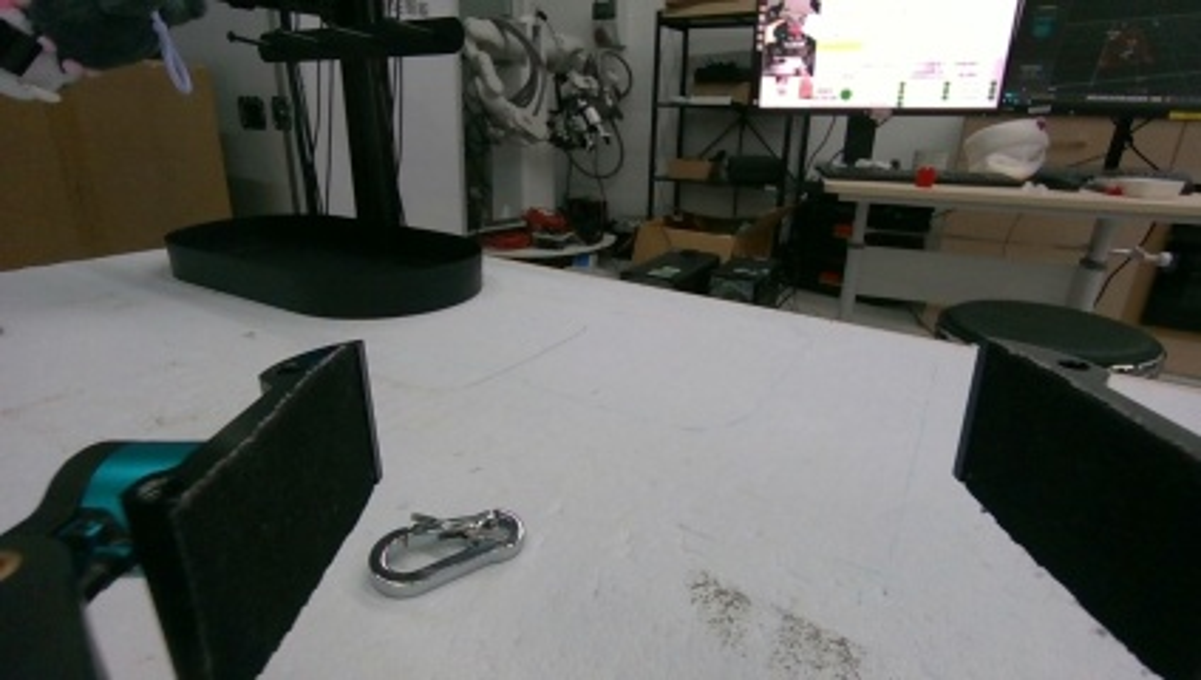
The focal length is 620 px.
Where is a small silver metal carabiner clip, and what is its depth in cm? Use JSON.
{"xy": [488, 531], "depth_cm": 20.1}
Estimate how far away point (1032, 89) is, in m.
1.499
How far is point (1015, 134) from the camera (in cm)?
149.0
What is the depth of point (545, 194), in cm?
344.3
